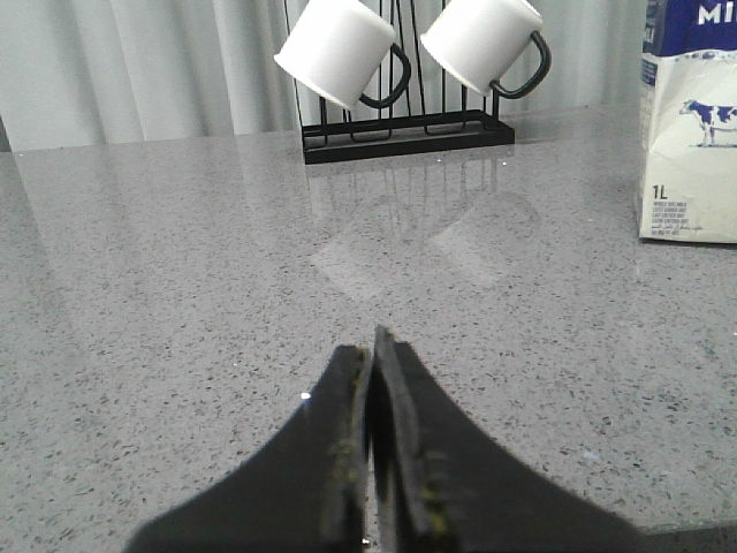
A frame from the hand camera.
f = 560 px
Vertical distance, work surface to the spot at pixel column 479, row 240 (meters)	0.000
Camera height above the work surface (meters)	0.155
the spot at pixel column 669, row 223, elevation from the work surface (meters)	0.016
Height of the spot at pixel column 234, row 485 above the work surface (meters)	0.105
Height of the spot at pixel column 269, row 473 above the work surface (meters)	0.103
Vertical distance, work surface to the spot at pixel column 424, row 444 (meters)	0.099
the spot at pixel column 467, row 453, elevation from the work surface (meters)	0.100
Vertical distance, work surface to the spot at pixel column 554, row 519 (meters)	0.104
